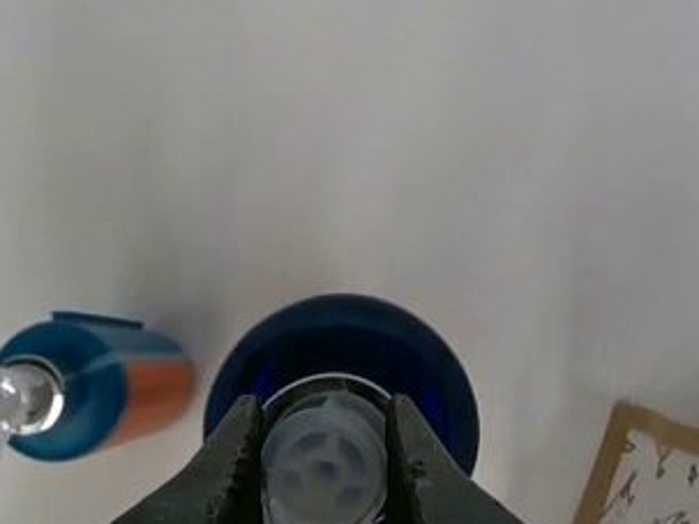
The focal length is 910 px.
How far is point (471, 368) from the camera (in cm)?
47.9
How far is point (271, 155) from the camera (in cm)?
49.1
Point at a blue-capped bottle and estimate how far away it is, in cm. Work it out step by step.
Position in the image: (84, 382)
Endpoints: (49, 321), (92, 450)
Size in the image = sqrt((92 - 49)**2 + (450 - 321)**2) = 136 px
Actual size ~ 5.4 cm
Depth = focal length * actual size / size in the image = 910 * 5.4 / 136 = 36.1 cm
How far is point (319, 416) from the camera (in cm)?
14.0
